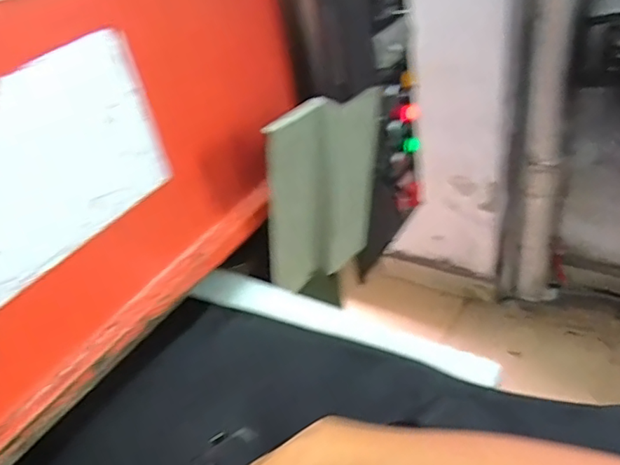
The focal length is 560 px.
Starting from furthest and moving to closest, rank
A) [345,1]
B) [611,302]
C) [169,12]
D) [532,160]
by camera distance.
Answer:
[611,302]
[532,160]
[345,1]
[169,12]

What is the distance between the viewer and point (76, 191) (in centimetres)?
53.1

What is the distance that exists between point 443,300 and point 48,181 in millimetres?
1744

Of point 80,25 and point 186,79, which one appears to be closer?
point 80,25

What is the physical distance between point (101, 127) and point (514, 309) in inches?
68.22

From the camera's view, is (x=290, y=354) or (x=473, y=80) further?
(x=473, y=80)

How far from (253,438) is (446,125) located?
4.247 feet

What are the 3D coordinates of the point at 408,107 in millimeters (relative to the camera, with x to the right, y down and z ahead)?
(167, -211, 948)

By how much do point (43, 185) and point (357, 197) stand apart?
44.2cm

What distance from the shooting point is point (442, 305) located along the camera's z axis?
81.36 inches

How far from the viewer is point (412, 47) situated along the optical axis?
5.050ft

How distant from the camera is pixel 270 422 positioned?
0.528m

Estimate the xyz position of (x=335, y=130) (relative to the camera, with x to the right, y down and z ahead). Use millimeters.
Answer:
(32, -128, 704)

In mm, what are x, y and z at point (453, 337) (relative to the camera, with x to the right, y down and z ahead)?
(526, 384, 2056)

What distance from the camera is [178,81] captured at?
0.715m

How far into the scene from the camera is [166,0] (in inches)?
26.16

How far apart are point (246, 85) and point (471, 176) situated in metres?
1.098

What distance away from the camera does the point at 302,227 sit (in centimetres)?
76.3

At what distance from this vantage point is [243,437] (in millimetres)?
520

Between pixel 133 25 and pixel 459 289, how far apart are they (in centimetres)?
162.8

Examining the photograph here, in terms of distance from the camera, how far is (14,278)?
0.493m

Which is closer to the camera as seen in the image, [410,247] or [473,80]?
[473,80]

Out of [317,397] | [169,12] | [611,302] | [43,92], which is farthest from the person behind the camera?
[611,302]
